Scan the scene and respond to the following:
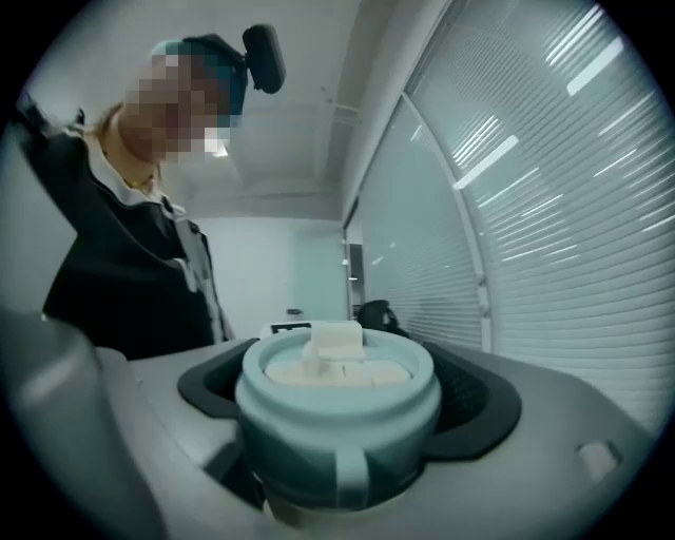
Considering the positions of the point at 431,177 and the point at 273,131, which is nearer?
the point at 431,177

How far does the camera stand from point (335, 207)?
8.706ft

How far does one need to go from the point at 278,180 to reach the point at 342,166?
45.95 inches

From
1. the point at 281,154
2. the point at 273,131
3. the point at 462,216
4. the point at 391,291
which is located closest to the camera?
the point at 462,216

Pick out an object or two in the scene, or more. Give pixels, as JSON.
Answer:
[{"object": "lid", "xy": [335, 412]}, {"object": "bottle", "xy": [338, 438]}]

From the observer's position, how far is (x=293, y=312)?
7.075ft

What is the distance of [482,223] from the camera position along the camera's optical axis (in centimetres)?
40.3

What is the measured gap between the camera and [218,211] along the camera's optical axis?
7.390 feet

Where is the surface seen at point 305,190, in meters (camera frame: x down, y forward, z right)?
(-1.361, 2.632, -0.615)

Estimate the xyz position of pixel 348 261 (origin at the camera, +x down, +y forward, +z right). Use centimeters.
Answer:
(-9.7, 246.5, 13.1)

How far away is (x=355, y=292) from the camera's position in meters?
2.395

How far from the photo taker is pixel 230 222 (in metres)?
2.258

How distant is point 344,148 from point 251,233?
1.992 meters

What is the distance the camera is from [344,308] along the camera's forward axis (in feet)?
7.610

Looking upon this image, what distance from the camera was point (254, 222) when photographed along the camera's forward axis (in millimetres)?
2339

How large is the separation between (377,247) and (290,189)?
7.038 feet

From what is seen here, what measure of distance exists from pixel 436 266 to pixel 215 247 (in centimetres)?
283.9

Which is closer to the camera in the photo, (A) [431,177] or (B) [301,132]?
(A) [431,177]
